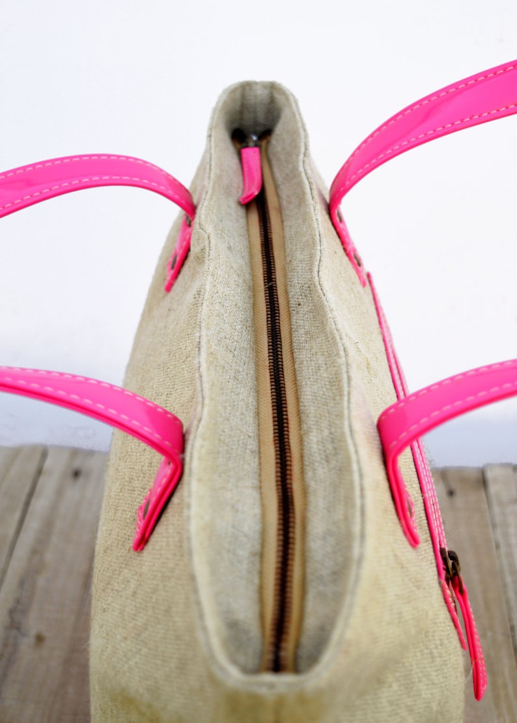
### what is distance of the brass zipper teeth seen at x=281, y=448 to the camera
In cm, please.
40.7 centimetres

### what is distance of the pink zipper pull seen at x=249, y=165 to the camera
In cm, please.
53.2 centimetres

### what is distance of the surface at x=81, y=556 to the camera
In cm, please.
68.5 centimetres

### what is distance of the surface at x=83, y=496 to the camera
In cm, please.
72.6 centimetres

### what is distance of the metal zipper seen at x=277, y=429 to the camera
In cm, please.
41.3 centimetres

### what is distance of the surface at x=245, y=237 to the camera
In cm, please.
50.9 centimetres

